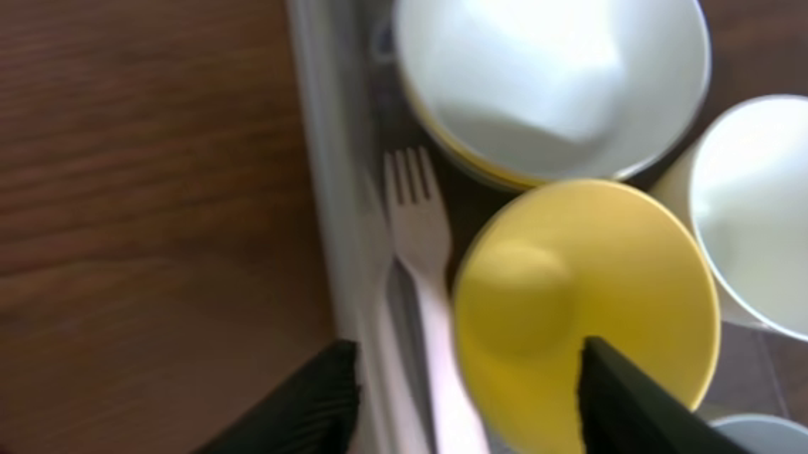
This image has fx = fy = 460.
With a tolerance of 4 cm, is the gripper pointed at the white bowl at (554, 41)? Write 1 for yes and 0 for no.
0
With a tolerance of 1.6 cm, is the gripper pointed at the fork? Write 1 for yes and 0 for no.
0
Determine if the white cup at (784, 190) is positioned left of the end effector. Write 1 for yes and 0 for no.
0
